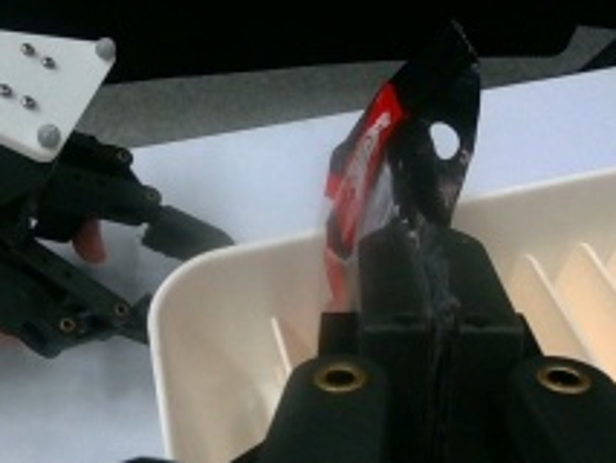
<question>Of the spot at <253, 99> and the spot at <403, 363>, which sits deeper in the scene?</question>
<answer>The spot at <253, 99></answer>
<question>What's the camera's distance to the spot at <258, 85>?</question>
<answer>1.381 metres</answer>
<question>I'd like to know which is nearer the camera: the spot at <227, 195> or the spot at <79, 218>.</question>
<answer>The spot at <79, 218></answer>
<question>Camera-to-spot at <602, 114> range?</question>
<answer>0.409 metres</answer>
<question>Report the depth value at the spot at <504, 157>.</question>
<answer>0.380 metres</answer>
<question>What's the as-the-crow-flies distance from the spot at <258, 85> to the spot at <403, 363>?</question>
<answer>1.349 metres</answer>
